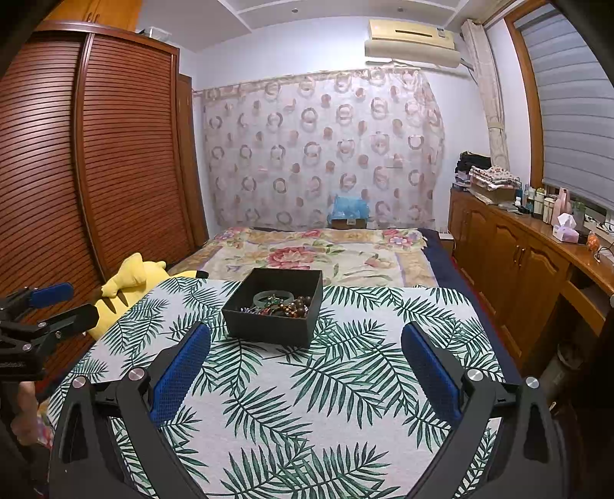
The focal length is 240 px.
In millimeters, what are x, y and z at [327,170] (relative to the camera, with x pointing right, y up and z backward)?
(200, 802, -2028)

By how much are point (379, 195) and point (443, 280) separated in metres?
1.286

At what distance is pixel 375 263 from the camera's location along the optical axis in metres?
1.126

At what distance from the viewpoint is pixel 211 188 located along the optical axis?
225.5 centimetres

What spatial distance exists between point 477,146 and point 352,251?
5.676 feet

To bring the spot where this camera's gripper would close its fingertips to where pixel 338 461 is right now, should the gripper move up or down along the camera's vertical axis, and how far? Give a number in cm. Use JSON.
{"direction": "down", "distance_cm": 16.3}

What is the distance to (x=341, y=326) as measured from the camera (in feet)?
1.157

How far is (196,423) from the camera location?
0.681 feet

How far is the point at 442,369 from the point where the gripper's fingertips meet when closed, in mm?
78

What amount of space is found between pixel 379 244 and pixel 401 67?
1.691 meters

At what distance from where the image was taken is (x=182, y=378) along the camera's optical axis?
7.7cm

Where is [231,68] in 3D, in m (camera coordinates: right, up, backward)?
(-0.751, 1.922, -1.719)

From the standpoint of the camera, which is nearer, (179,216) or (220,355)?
(220,355)

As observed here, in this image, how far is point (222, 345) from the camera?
1.085 feet

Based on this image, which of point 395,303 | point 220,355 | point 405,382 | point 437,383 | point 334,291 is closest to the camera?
point 437,383

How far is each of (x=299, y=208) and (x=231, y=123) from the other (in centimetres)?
109.1

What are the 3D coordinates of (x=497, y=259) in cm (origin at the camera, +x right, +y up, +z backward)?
(123.0, -0.3, -115.4)

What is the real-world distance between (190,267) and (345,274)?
0.766 metres

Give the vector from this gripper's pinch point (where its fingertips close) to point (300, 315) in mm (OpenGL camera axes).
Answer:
(-10, -50, -230)

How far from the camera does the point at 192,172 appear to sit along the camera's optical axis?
204.9cm

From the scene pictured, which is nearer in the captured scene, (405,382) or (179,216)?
(405,382)

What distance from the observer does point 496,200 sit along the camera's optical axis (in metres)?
1.193

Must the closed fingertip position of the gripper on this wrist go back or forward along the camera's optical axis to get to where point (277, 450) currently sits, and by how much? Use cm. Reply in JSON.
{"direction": "forward", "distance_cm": 5.4}

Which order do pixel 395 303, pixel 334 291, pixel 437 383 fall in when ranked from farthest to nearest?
pixel 334 291
pixel 395 303
pixel 437 383

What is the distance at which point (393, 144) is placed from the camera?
5.901 feet

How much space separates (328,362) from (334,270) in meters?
0.818

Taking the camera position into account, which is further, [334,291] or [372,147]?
[372,147]
